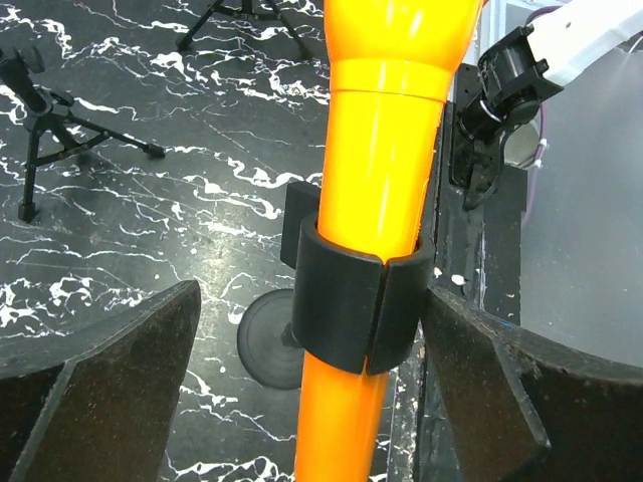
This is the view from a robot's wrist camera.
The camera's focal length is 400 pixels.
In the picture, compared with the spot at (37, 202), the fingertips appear lower.
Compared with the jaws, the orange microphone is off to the right.
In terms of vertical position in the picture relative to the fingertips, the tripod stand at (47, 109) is further up.
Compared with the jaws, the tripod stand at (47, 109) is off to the left.
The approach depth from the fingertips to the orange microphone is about 2.1 cm.
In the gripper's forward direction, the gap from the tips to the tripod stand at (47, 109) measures 25.2 cm.
